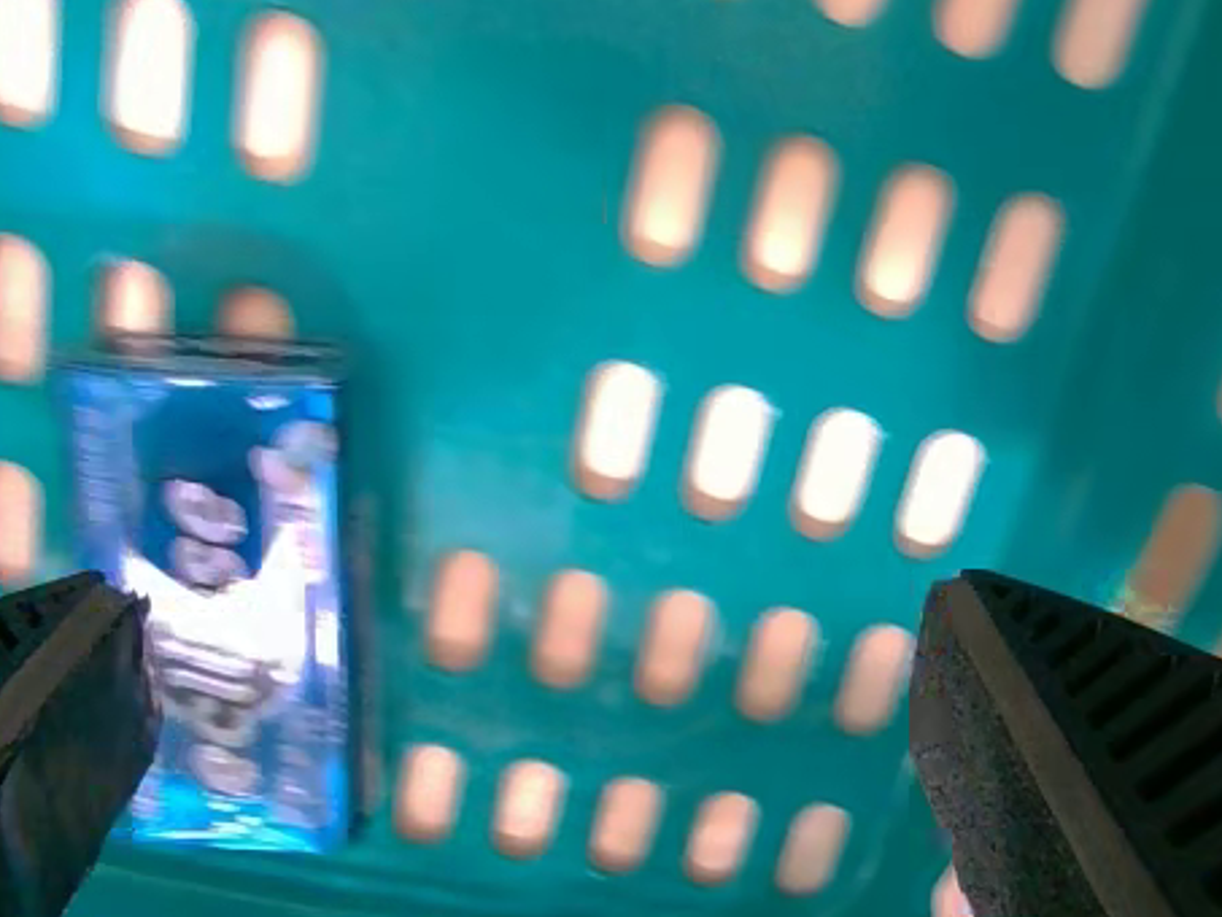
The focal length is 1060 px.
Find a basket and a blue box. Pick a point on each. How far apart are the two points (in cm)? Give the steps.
Basket: pixel (797, 254), depth ≈ 15.6 cm
Blue box: pixel (209, 443), depth ≈ 14.3 cm
Gap in the image plane ≈ 8.7 cm
Depth gap = 15.6 − 14.3 = 1.3 cm
Total distance = √(gap in the image plane² + depth gap²) = √(8.7² + 1.3²) = 8.8 cm
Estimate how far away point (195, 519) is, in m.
0.147
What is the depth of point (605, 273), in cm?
15.6
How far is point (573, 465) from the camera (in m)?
0.166
